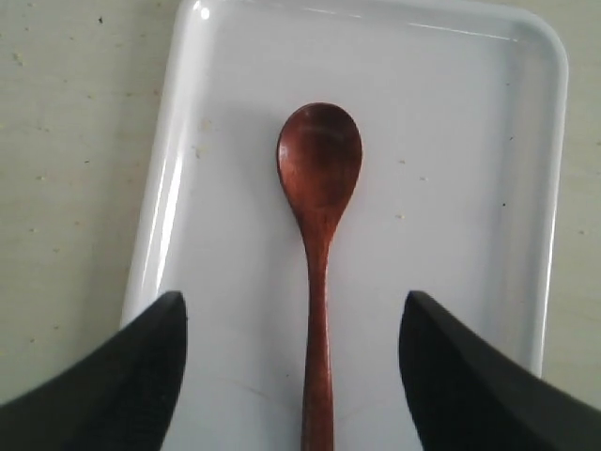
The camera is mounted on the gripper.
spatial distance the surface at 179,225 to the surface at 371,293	4.0 in
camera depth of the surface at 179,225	9.3 in
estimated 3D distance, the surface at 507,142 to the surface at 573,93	1.8 in
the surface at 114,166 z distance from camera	9.4 in
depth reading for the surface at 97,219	9.3 in
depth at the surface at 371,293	9.1 in
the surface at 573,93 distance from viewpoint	9.8 in
